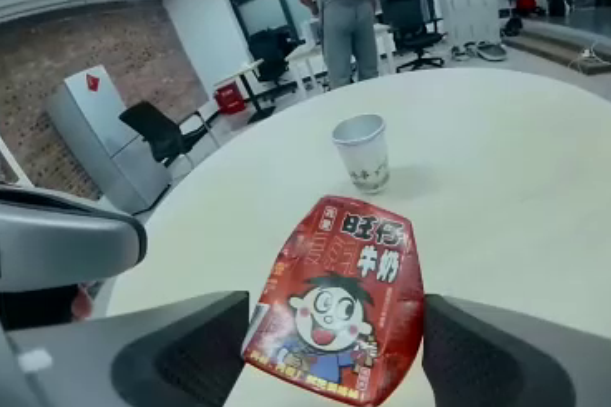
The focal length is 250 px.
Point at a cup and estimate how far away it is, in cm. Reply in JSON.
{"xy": [372, 147], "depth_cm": 29.3}
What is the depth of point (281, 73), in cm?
411.9
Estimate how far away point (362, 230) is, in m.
0.107
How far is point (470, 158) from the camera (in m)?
0.339
